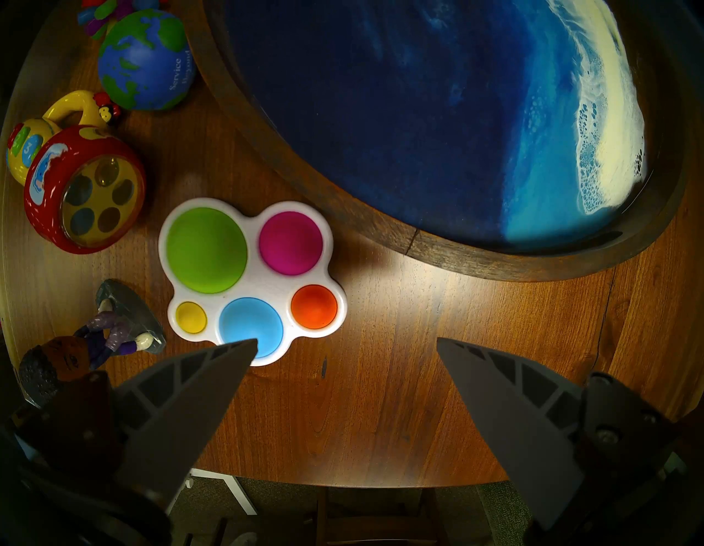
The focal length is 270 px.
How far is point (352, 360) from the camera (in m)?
0.20
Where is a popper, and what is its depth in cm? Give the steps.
Pixel: (247, 281)
Edge pixels: (243, 215), (265, 365)
Apparent size = sqrt((265 - 243)**2 + (365 - 215)**2) = 152 px
Actual size ~ 11.1 cm
Distance from the camera = focal length * actual size / apparent size = 270 * 11.1 / 152 = 19.7 cm
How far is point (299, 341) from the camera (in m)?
0.20
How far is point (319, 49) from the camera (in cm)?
15.1
